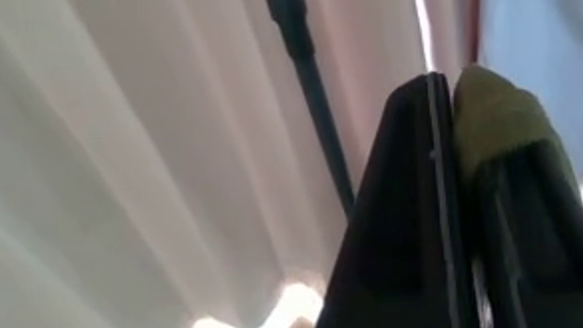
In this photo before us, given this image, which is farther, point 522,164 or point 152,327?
point 152,327

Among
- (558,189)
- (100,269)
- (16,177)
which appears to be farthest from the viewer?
(100,269)

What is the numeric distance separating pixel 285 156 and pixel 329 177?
9.5 centimetres

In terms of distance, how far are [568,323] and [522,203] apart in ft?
0.078

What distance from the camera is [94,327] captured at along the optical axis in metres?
1.221

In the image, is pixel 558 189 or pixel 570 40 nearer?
pixel 558 189

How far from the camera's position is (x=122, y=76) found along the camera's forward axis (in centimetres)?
82.6

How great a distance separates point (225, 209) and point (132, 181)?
0.493 ft

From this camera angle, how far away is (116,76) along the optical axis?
0.818 metres

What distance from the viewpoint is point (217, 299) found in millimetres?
1236

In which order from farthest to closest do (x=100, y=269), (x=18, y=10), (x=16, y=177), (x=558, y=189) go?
(x=100, y=269) > (x=16, y=177) > (x=18, y=10) > (x=558, y=189)

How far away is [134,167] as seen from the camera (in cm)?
96.4

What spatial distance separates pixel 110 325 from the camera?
1.213 m

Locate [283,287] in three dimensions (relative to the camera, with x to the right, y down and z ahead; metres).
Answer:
(-0.010, 0.237, 1.312)

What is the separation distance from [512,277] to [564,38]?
0.797 meters

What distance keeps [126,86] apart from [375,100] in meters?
0.349

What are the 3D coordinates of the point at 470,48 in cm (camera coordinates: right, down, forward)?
(24.5, -15.9, 86.8)

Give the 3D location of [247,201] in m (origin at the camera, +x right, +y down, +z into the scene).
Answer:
(-0.067, 0.060, 1.111)

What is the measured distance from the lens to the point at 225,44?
2.839 feet

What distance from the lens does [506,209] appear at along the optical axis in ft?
0.319

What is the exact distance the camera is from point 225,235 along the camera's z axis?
3.614ft

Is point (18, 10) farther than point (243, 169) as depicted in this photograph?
No

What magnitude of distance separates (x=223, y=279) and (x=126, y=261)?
0.533ft
